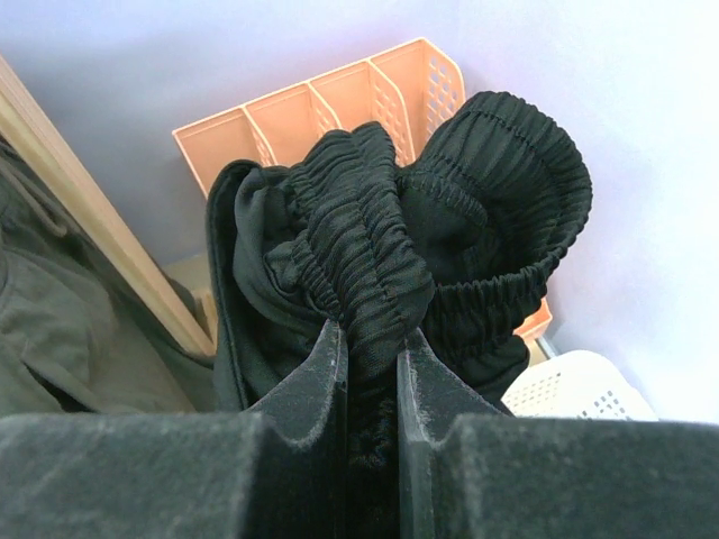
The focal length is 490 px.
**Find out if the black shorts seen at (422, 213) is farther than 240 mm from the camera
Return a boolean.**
False

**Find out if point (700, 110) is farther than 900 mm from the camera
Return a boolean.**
False

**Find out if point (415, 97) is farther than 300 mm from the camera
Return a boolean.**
True

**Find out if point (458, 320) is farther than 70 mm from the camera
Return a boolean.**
True

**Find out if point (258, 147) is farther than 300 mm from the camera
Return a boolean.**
True

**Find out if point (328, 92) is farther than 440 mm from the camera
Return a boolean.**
True

